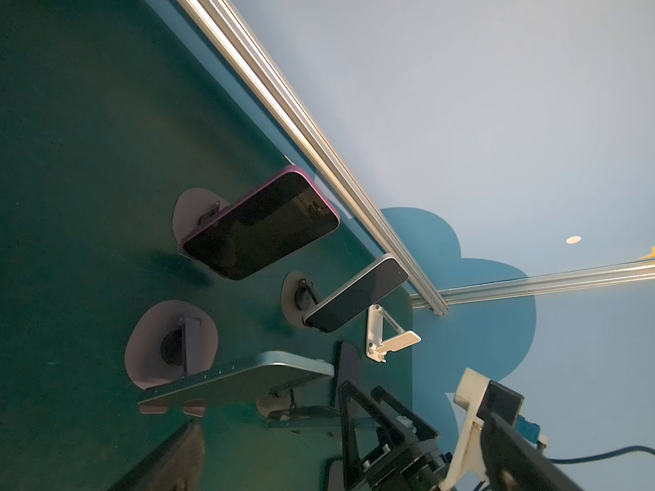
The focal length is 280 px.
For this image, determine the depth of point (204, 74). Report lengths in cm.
37
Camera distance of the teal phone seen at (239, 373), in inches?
6
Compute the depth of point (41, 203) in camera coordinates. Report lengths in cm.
22
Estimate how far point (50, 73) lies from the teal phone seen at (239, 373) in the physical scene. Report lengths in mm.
274
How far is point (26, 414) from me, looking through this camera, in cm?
19
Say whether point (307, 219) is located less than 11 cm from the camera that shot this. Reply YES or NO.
NO
